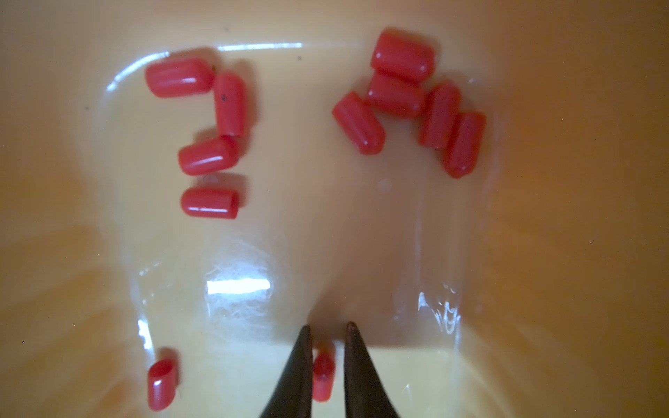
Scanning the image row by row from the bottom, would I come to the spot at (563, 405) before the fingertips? yes
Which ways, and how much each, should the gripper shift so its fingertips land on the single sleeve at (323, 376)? 0.3 centimeters left, 1.4 centimeters down, 0.5 centimeters back
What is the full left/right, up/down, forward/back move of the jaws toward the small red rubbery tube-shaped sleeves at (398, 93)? 2.0 centimeters right, 8.4 centimeters up, 1.5 centimeters forward
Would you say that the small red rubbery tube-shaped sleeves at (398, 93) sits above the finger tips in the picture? yes
